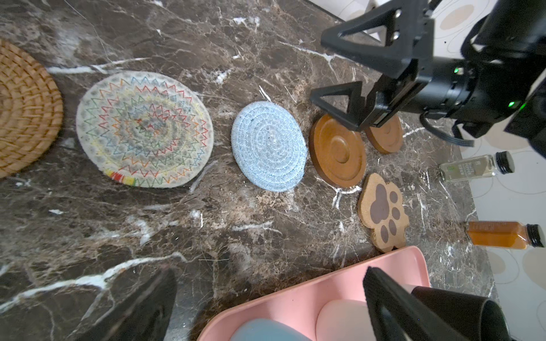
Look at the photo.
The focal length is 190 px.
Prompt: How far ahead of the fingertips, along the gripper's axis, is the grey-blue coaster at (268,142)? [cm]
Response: 16.2 centimetres

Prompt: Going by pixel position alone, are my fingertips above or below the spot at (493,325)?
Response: above

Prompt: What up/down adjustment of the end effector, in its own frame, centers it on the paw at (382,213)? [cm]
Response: down: 11.1 centimetres

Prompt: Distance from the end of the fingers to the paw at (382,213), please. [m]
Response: 0.285 metres

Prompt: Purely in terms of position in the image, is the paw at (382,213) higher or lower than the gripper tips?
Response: higher

